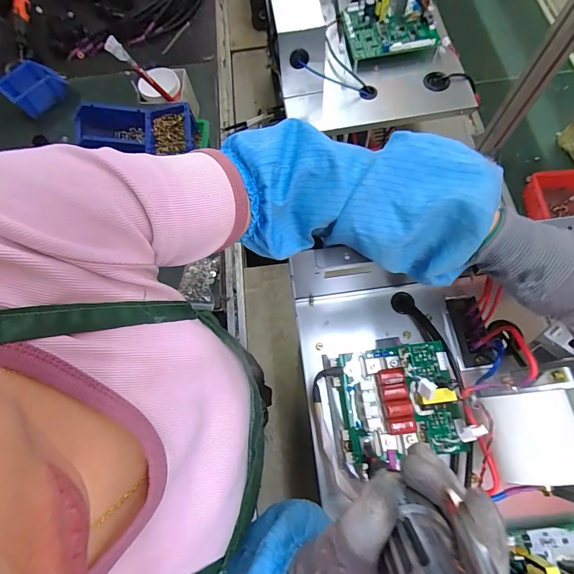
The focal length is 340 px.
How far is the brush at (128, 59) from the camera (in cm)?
71.8
